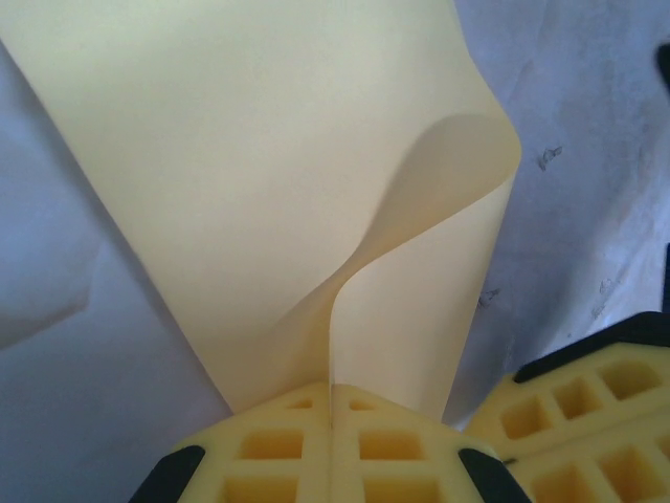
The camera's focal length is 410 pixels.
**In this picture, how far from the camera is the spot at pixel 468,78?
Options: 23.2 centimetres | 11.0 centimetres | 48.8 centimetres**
11.0 centimetres

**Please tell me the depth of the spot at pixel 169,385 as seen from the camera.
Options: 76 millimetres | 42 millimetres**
76 millimetres

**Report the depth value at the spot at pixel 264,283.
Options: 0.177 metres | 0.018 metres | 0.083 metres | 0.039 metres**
0.083 metres

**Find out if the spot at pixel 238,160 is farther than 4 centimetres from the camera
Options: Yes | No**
Yes

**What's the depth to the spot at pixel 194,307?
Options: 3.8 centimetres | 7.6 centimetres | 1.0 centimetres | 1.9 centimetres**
7.6 centimetres

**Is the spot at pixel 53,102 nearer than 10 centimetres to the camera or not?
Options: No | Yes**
Yes

